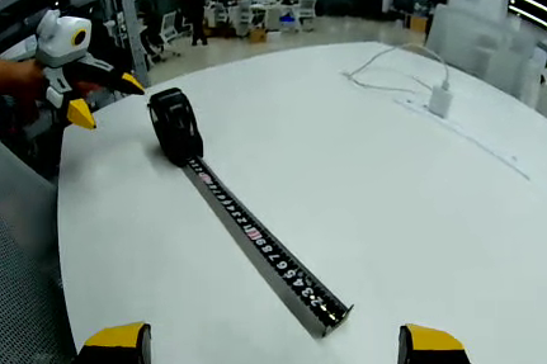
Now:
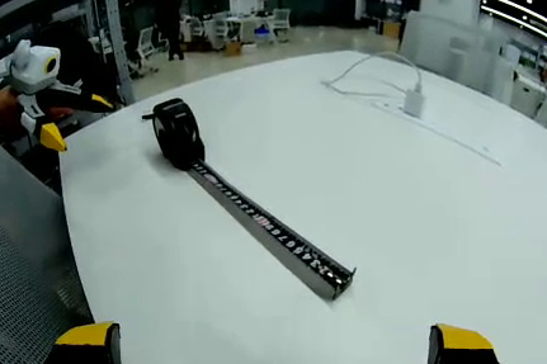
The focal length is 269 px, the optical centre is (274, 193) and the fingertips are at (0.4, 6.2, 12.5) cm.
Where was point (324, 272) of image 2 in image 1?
[316, 303]
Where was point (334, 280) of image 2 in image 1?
[327, 316]
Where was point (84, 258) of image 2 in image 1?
[68, 259]
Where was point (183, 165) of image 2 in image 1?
[179, 161]
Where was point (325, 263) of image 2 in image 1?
[319, 293]
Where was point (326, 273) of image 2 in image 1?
[319, 305]
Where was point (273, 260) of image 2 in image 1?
[261, 279]
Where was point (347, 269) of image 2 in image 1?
[343, 304]
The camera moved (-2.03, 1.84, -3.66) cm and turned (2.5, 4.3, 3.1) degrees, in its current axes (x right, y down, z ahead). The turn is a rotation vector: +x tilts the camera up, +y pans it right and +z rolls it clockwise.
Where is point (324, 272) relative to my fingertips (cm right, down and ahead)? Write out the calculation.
In image 1: (316, 303)
Lens distortion: too large to triangulate
Estimated depth ~ 21.0 cm
Right of the camera ~ 4.0 cm
Down from the camera ~ 6.4 cm
From the fingertips = (right, down, depth) - fingertips = (4.0, 6.4, 21.0) - (0.4, 6.2, 12.5) = (3.6, 0.2, 8.5) cm
Would closing now pinch that exact spot? no
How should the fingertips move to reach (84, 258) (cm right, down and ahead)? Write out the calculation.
In image 1: (68, 259)
Lens distortion: too large to triangulate
Estimated depth ~ 23.1 cm
Right of the camera ~ -20.4 cm
Down from the camera ~ 6.9 cm
From the fingertips = (right, down, depth) - fingertips = (-20.4, 6.9, 23.1) - (0.4, 6.2, 12.5) = (-20.8, 0.7, 10.6) cm
Would closing now pinch that exact spot? no
